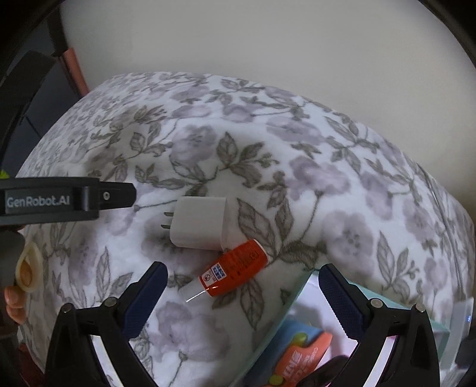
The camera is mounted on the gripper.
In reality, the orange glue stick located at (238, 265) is 24 mm wide.
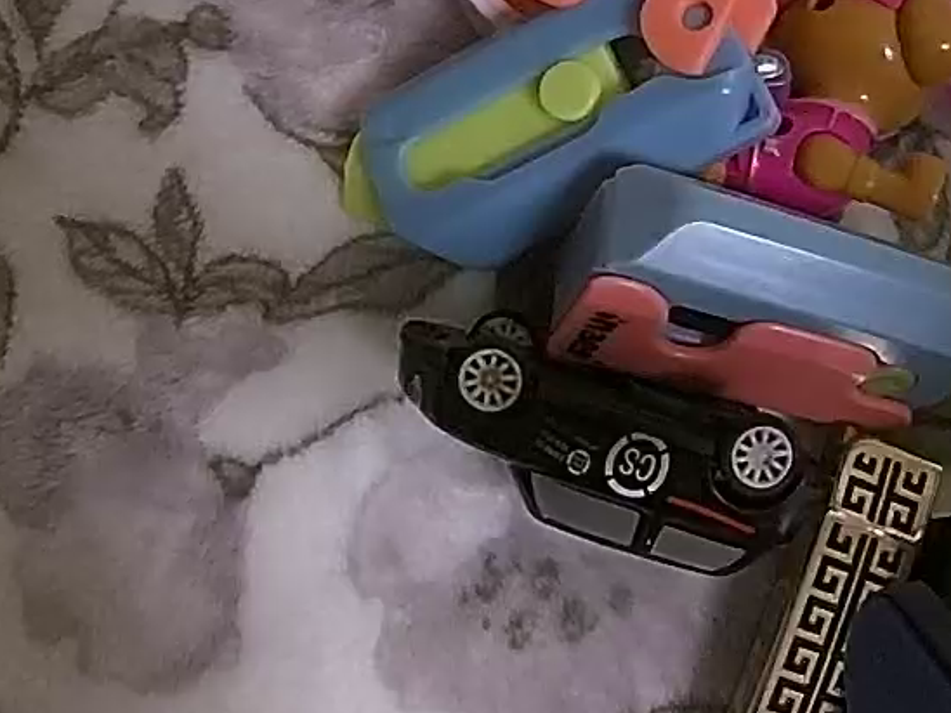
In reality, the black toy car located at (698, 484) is 26 mm wide.
